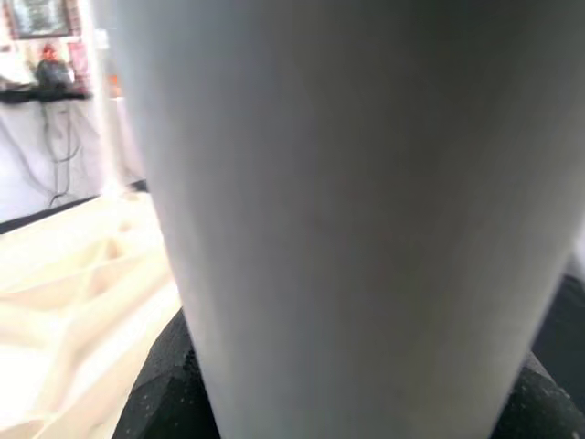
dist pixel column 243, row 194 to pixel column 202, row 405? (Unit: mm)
A straight line from pixel column 243, row 194 to pixel column 202, row 405 would be 41 mm long.
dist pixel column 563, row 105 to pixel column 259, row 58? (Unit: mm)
A straight line from pixel column 563, row 105 to pixel column 259, row 58 would be 36 mm long.
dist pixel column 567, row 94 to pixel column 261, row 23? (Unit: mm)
A straight line from pixel column 567, row 94 to pixel column 261, row 23 would be 36 mm long.
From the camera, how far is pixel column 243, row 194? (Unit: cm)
Relative to the camera, pixel column 243, row 194 sits at a depth of 4.8 cm.
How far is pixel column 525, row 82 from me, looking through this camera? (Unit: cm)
Along the camera's viewing axis, pixel column 525, row 82 is 4.2 cm out.
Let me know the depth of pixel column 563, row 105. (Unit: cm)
Relative to the camera, pixel column 563, row 105 sits at a depth of 4.3 cm.
